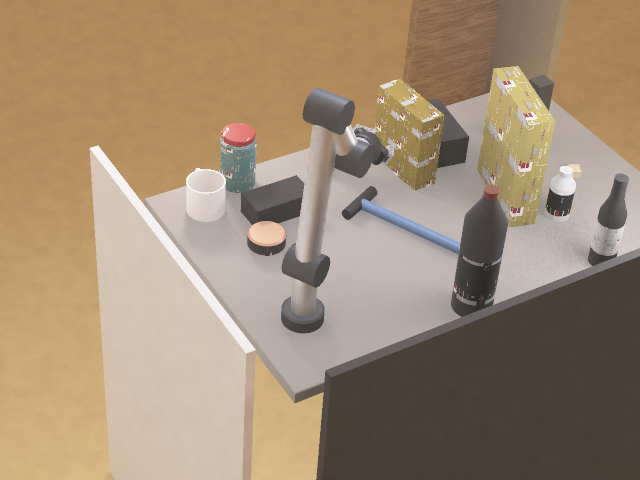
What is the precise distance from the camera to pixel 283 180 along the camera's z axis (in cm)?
310.5

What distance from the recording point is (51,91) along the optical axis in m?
4.976

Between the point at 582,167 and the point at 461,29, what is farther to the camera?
the point at 461,29

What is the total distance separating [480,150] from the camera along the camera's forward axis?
323.1 centimetres

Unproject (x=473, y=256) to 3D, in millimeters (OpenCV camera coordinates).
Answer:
(309, 33, 2763)

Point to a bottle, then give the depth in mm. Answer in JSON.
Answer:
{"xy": [480, 254], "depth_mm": 2754}

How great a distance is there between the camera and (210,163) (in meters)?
4.700

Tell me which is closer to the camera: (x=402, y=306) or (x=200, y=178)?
(x=402, y=306)

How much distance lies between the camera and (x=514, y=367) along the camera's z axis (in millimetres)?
2790

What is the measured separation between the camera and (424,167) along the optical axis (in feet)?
10.368

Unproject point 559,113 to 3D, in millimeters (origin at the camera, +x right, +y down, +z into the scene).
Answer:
(606, -320, 3472)

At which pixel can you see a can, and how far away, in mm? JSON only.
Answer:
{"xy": [266, 238], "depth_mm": 2977}

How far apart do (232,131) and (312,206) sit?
20.22 inches

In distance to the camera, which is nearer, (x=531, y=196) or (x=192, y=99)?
(x=531, y=196)

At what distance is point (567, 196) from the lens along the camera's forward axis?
3090mm

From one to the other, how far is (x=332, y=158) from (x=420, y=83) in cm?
233.9

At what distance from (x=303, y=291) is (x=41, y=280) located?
1.662 metres

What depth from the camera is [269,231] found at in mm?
2996

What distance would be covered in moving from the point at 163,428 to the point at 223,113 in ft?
6.663
